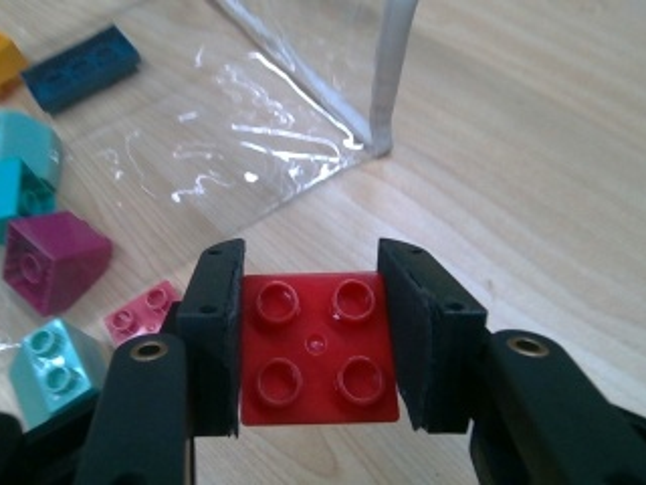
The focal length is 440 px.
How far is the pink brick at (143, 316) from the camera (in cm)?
17.7
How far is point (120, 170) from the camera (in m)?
0.23
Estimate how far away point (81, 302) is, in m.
0.20
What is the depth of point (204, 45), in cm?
27.1
